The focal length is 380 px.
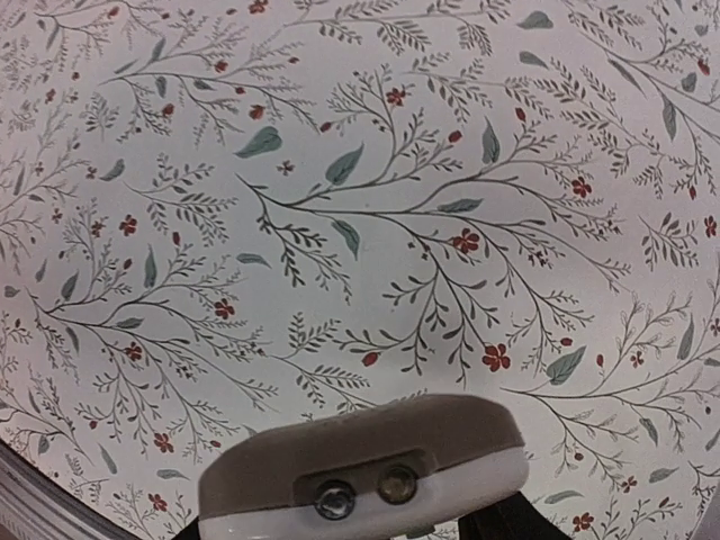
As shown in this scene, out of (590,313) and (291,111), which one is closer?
(590,313)

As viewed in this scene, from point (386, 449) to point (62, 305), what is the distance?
326mm

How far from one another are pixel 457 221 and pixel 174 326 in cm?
20.5

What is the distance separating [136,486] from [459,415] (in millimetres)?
316

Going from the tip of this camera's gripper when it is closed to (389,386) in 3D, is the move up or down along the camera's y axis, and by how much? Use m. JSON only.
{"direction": "down", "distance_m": 0.023}

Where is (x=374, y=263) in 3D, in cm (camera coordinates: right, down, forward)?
(0.8, -0.2, 23.7)

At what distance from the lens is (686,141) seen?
21.6 cm

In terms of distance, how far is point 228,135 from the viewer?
0.249 m

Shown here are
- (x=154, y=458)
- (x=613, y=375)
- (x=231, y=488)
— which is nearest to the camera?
(x=231, y=488)

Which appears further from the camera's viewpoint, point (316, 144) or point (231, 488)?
point (316, 144)

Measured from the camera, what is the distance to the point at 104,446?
253mm

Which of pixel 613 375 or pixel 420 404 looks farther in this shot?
pixel 613 375

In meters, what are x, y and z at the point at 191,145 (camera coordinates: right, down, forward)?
(-0.124, -0.088, 0.252)

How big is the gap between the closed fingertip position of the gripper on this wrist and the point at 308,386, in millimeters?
151

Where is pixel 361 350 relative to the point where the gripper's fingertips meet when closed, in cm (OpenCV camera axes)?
(-0.1, -0.1, 14.2)

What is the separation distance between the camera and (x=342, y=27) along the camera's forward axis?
0.801 feet

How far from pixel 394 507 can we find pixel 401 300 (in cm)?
17.5

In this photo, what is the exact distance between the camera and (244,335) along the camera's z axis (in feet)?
0.798

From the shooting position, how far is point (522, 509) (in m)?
0.067

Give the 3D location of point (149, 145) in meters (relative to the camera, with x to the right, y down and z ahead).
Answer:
(-0.164, -0.094, 0.256)

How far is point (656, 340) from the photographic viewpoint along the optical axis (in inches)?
8.50

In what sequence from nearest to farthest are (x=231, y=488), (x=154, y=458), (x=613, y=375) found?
(x=231, y=488)
(x=613, y=375)
(x=154, y=458)

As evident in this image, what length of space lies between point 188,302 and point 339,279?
108 mm

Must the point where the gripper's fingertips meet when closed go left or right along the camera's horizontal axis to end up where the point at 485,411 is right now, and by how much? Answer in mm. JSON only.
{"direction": "right", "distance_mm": 24}

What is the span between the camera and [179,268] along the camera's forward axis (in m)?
0.249

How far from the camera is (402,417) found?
7.2 cm

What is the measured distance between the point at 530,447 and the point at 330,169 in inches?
9.00
